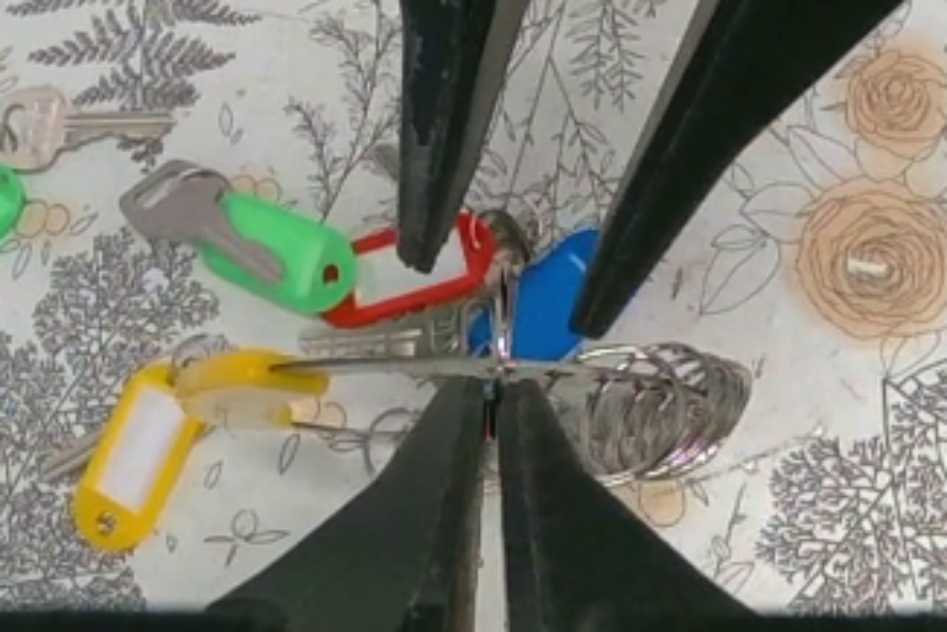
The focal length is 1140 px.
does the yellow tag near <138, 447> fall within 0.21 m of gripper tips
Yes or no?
yes

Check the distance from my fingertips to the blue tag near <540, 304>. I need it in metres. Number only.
0.129

